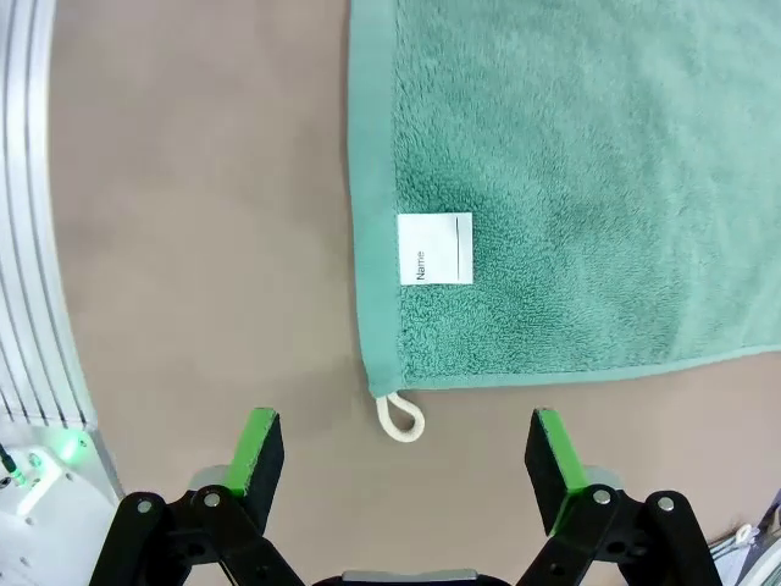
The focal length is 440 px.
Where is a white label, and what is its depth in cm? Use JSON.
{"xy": [433, 249], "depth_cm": 18.6}
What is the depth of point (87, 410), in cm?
35.5
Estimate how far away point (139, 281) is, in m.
0.18
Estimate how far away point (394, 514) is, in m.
0.24
